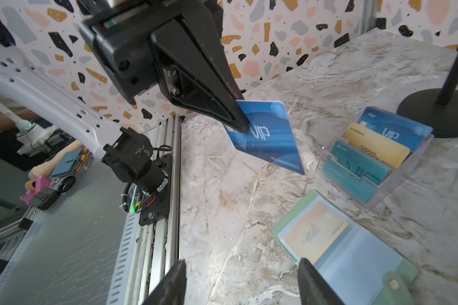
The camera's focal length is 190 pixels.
(1) Given the gripper's current pointing direction, how far ahead of the fingertips is the yellow card at (370, 141)?
Solution: 0.210 m.
(2) Q: lateral offset of the yellow card at (370, 141) from the end effector's fingertips.
Solution: 0.204 m right.
